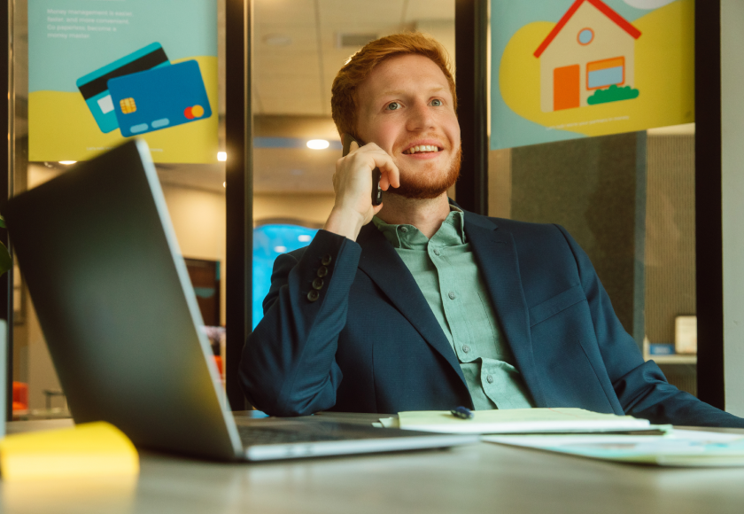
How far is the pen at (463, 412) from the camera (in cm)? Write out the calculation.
Edge pixels: (450, 410), (473, 416)
Real span across the line of sight ≈ 3.2 cm
Span in the image = √((473 - 450)² + (416 - 410)²) = 24 px
Focal length ≈ 610 px
Depth = focal length · real span / span in the image = 610 · 3.2 / 24 = 81.3 cm
